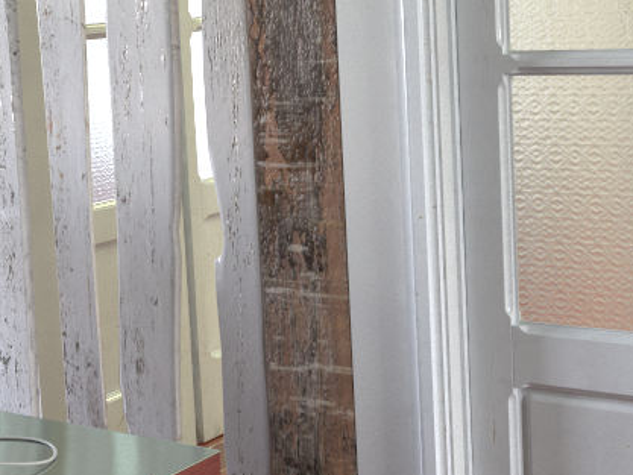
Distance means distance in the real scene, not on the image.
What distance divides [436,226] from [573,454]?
1.37 feet

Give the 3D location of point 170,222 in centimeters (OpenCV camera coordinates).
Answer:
(-27, -3, 251)

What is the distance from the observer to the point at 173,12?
7.95 ft

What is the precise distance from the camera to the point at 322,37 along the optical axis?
2.19 meters

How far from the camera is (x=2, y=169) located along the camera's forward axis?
2.73 metres

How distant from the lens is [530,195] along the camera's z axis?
210cm

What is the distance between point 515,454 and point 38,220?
4.58 feet

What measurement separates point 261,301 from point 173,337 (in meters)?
0.23

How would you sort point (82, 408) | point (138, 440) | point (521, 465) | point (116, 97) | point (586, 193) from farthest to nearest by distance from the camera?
point (82, 408)
point (116, 97)
point (521, 465)
point (586, 193)
point (138, 440)

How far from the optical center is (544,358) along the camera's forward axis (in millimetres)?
2122

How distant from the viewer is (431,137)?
2.10 m

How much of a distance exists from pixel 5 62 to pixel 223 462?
4.65 ft

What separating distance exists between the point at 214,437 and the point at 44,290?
0.91 m

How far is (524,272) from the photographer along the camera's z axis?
2.13 m

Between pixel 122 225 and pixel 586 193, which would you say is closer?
pixel 586 193

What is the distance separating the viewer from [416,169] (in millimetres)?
2108

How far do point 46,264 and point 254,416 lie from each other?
0.89 meters

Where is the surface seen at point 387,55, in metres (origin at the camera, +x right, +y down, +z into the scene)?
(0.11, -0.29, 2.13)

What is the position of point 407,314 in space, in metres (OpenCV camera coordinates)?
(0.15, 0.12, 2.19)

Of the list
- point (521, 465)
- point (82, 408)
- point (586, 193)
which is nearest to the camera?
point (586, 193)

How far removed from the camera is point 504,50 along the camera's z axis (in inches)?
81.5

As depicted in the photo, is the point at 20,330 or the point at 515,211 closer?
the point at 515,211

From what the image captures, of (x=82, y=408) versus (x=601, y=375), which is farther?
(x=82, y=408)
